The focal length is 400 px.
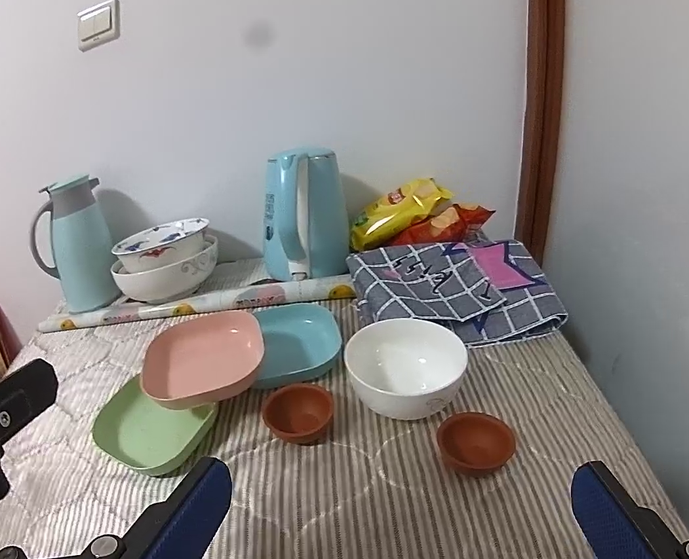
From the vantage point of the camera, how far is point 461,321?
1.608 feet

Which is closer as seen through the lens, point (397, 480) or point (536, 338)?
point (397, 480)

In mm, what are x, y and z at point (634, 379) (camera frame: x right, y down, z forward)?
(424, 135, 469)

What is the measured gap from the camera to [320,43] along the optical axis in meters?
0.619

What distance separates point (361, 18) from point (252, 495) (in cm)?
71.4

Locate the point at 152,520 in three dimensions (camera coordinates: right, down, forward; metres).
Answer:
(-0.047, 0.052, 0.073)

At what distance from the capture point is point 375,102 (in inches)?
26.47

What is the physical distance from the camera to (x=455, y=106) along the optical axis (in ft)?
2.223

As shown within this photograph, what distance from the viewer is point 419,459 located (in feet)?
1.111

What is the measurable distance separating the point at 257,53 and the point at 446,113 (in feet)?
1.162

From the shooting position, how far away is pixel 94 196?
2.270 ft

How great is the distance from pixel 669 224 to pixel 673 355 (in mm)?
173

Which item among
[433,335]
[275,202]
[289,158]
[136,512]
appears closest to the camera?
[136,512]

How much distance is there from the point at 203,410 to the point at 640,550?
1.381ft

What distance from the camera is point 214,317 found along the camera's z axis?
47.5cm

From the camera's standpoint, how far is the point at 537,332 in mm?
482

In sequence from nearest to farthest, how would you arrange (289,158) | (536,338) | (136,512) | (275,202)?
(136,512), (536,338), (289,158), (275,202)

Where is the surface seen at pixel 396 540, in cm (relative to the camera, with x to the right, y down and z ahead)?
(3.6, 20.4, 26.8)

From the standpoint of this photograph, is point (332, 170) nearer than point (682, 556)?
No

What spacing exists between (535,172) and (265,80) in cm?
52.1

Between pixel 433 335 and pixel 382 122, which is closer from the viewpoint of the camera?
pixel 433 335

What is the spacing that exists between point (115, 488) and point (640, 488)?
1.708ft

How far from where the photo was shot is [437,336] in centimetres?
42.3
